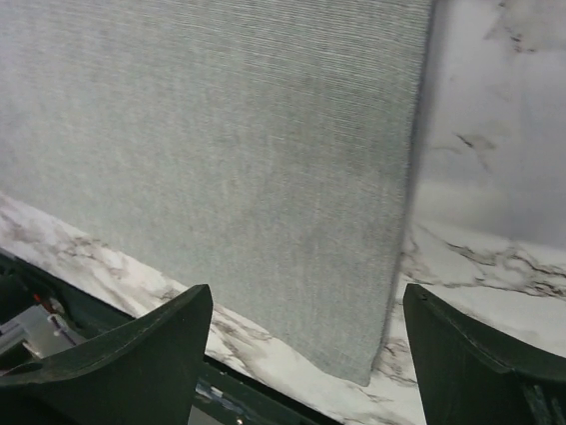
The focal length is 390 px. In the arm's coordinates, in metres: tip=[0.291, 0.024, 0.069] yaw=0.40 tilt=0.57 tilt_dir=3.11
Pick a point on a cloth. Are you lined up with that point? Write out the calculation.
Cloth: pixel (225, 139)
Where the gripper would land: (371, 218)
Error right in the image ~ -0.087 m
Error up in the image ~ 0.023 m
Image right, in the arm's axes = (cos(yaw), sin(yaw)) = (cos(0.40), sin(0.40)) = (0.921, 0.389)
Image up, in the arm's axes = (-sin(yaw), cos(yaw)) = (-0.389, 0.921)
Move = error right * image right + error up * image up = -0.087 * (0.921, 0.389) + 0.023 * (-0.389, 0.921) = (-0.089, -0.013) m
Goal = tip + move = (0.291, 0.024) + (-0.089, -0.013) = (0.202, 0.011) m
Distance to move = sqrt((-0.089)**2 + (-0.013)**2) = 0.090 m
Lined up (within 0.02 m)? 0.090 >= 0.02, so no
